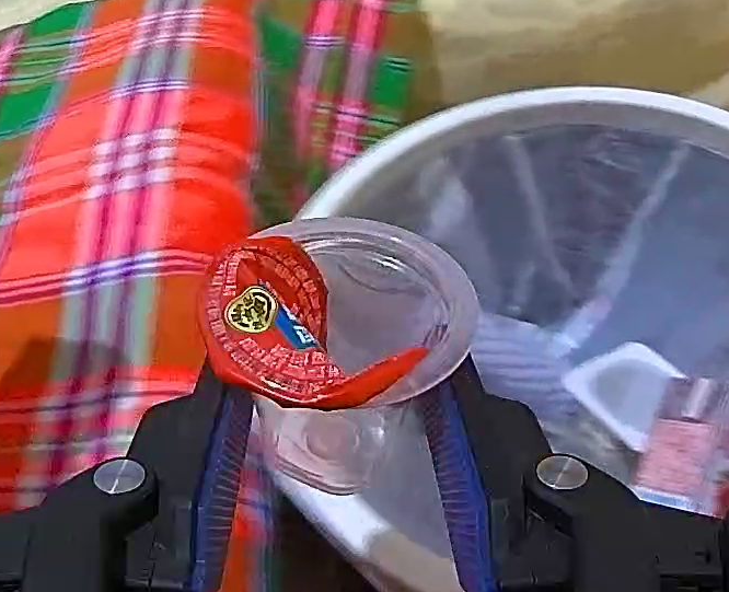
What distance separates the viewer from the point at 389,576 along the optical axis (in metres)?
0.18

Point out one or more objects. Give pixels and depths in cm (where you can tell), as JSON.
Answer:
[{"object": "peeled red foil lid", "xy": [280, 326], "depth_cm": 10.1}, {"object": "clear plastic cup", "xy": [379, 332]}]

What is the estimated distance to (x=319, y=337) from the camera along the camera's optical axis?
0.10m

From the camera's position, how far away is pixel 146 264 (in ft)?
0.87

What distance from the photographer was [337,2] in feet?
1.71

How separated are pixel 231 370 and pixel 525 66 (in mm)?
543

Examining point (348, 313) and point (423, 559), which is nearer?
point (348, 313)

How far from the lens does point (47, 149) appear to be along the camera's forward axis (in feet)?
1.08

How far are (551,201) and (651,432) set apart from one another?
0.422 feet

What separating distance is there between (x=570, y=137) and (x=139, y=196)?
20.5 centimetres

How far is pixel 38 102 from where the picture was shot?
37.4 centimetres

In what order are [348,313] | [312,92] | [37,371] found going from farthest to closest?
[312,92] → [37,371] → [348,313]

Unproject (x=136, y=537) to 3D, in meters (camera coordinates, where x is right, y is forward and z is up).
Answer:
(-0.027, 0.075, -0.030)

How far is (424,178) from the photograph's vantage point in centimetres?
30.4

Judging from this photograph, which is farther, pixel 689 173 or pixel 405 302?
pixel 689 173

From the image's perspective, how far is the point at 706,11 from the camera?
543 mm

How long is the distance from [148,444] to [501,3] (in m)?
0.56

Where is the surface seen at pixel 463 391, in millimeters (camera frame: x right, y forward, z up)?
(14, 97, -14)
